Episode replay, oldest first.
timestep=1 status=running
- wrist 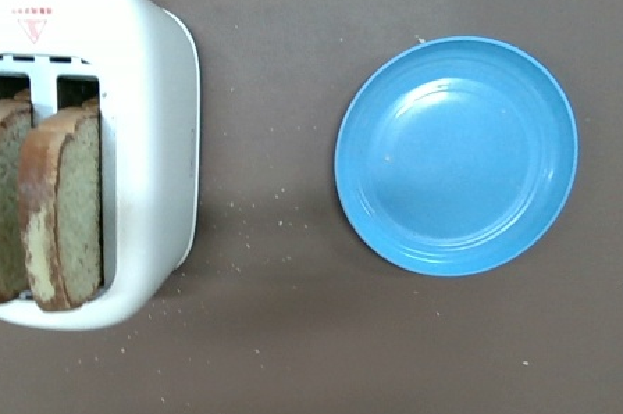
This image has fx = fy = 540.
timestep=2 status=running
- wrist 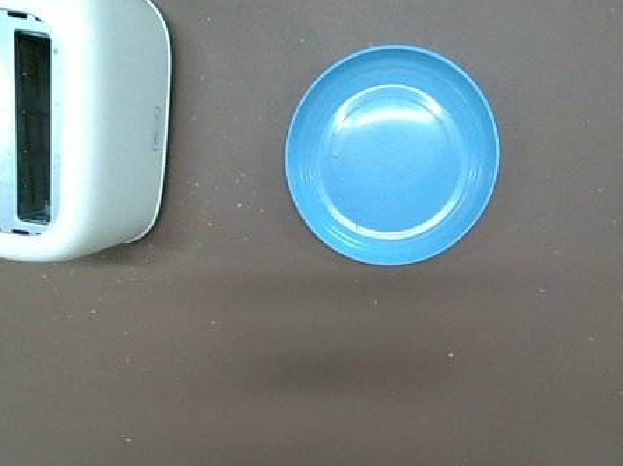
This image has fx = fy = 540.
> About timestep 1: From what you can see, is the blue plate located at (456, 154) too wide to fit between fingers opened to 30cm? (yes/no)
No.
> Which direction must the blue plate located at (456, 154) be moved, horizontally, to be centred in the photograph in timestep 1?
Left.
